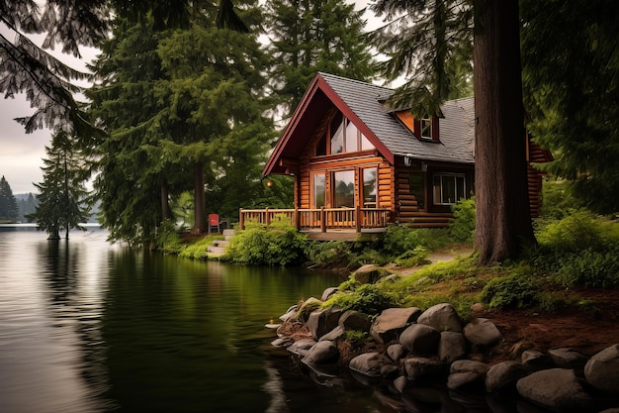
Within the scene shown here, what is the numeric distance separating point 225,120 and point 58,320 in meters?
21.4

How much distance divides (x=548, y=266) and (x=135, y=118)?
2956cm

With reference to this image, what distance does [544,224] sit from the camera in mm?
17906

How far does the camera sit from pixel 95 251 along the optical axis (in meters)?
36.8

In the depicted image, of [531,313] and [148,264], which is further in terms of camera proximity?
[148,264]

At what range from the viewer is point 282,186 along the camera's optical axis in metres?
33.3

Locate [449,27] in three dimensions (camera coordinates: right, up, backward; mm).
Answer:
(3031, 3878, -11531)

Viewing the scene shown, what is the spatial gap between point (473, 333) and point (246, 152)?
985 inches

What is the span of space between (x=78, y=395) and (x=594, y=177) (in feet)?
33.9

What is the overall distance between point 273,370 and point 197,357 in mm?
1373

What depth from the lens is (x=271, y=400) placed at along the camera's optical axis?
20.4 ft

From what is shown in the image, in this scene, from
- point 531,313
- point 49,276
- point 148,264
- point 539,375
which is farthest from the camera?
point 148,264

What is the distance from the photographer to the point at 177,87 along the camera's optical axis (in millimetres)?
30203

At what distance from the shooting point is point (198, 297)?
14.0 metres

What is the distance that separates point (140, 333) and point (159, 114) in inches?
923

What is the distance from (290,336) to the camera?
30.3ft

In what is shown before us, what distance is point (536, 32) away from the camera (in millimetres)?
10305

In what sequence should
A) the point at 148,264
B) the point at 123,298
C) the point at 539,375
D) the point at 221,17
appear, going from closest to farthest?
the point at 539,375, the point at 221,17, the point at 123,298, the point at 148,264

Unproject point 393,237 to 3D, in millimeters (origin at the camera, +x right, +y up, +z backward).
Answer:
(3314, -1216, -21109)

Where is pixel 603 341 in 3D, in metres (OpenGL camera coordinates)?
(3.53, -1.61, -6.39)

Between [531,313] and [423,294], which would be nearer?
[531,313]

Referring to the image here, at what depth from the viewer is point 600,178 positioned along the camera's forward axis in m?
10.9
